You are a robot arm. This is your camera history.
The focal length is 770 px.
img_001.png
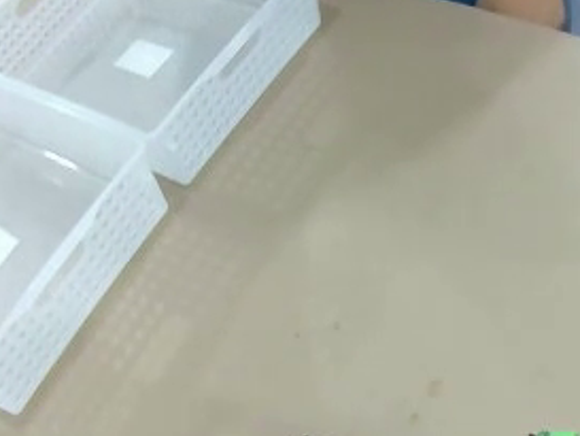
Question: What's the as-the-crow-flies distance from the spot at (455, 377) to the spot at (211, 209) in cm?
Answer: 22.5 cm.

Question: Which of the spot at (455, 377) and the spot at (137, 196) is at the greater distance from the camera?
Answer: The spot at (137, 196).

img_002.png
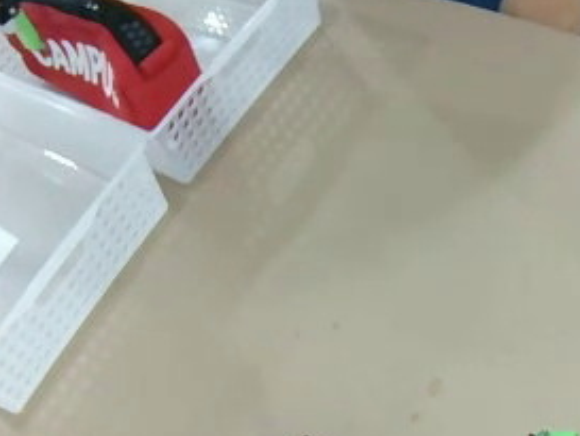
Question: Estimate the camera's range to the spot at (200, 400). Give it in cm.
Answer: 48.5 cm.

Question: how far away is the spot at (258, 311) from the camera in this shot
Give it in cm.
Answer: 51.0 cm.

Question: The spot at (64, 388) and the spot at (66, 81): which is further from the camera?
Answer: The spot at (66, 81).

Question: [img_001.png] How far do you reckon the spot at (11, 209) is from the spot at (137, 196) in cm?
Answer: 15.6 cm.

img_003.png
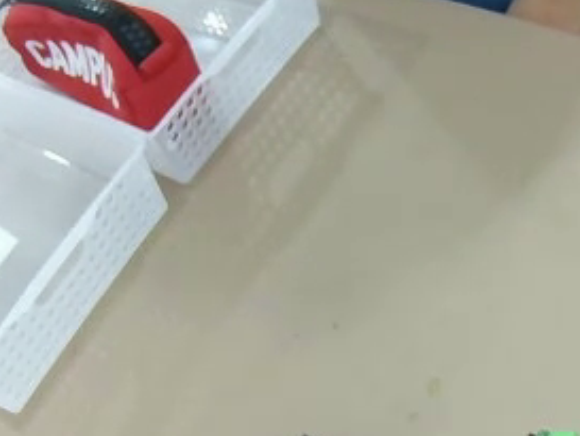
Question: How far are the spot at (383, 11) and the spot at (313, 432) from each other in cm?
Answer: 36.6 cm.

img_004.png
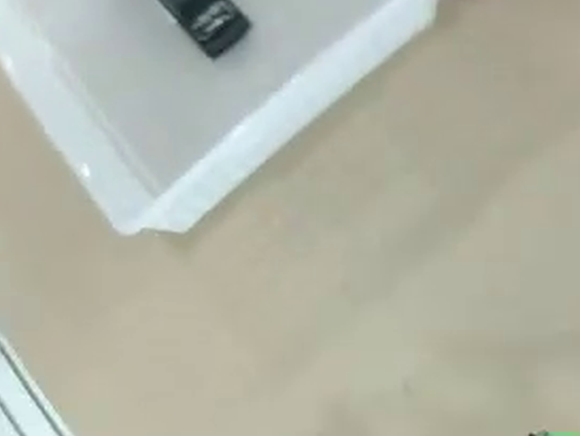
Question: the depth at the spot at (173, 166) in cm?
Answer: 44.5 cm.

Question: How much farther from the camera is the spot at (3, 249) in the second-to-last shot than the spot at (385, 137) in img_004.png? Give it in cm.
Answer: 18.3 cm.

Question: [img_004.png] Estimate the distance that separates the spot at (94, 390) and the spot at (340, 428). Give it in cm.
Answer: 14.7 cm.

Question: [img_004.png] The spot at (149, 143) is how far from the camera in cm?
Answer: 45.1 cm.

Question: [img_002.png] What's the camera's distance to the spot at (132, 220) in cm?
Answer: 54.5 cm.

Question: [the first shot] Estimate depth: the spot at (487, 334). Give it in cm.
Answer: 45.7 cm.

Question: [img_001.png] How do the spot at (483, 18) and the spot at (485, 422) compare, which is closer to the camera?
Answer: The spot at (485, 422).

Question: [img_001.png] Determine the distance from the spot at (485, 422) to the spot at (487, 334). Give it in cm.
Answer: 5.7 cm.

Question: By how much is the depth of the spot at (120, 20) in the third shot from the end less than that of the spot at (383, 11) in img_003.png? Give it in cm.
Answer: 8.7 cm.

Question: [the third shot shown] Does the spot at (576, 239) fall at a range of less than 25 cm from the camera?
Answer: No.

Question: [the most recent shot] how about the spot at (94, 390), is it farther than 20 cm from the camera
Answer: Yes.

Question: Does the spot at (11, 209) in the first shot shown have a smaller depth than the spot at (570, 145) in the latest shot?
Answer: No.

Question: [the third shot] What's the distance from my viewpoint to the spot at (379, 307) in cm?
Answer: 48.9 cm.

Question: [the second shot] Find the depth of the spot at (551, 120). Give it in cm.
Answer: 53.3 cm.

